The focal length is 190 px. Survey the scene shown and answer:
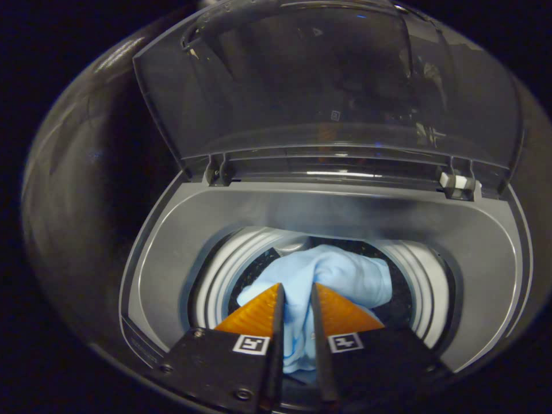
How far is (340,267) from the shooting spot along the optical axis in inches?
5.54

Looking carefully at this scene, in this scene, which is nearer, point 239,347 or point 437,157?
point 239,347

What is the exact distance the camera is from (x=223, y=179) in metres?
0.180

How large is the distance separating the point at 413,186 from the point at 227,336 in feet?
0.554

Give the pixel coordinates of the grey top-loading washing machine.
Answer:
(205, 230)

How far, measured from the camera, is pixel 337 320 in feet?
0.254

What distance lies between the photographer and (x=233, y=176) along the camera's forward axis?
7.47 inches

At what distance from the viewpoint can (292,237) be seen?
20.5 cm

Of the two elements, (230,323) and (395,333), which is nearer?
(395,333)

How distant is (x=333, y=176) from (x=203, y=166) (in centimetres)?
14.3

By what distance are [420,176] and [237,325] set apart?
178 mm

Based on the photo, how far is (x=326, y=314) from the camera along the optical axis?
86mm

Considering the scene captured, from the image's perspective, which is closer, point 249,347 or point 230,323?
point 249,347

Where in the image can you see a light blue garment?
[332,276]

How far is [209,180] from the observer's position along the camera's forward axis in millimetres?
188

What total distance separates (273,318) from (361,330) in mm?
48

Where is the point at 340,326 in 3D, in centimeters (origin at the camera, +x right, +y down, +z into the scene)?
(2.9, 6.8, 7.1)

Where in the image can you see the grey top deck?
(481,264)

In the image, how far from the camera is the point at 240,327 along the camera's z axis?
0.252 feet

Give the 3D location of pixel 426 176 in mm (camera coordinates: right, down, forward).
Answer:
(123, -31, 118)
